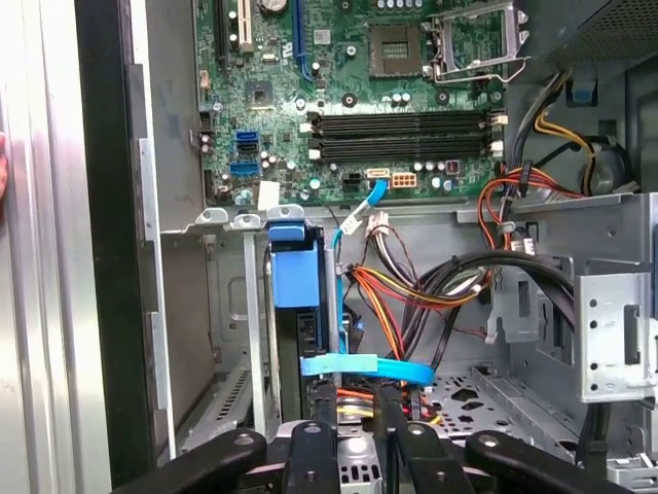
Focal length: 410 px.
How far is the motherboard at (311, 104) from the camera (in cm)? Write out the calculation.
Actual span ≈ 24.7 cm
Opposite edges: (199, 104), (504, 104)
Apparent span = 504 - 199 = 305 px
Depth = focal length × actual span / apparent span = 410 × 24.7 / 305 = 33.2 cm
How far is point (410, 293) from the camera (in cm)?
28.0
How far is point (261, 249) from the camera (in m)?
0.199
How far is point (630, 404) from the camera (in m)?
0.205
